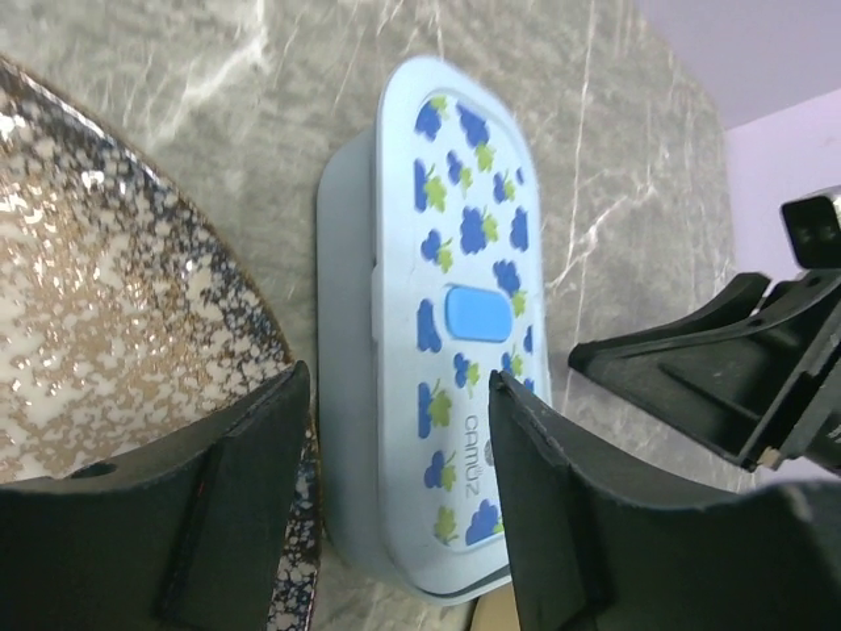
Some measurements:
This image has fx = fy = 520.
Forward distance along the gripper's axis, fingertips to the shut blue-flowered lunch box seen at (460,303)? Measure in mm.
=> 39 millimetres.
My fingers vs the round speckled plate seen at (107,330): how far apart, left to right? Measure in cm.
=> 8 centimetres to the left.
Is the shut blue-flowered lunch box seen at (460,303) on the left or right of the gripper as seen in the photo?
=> Right.
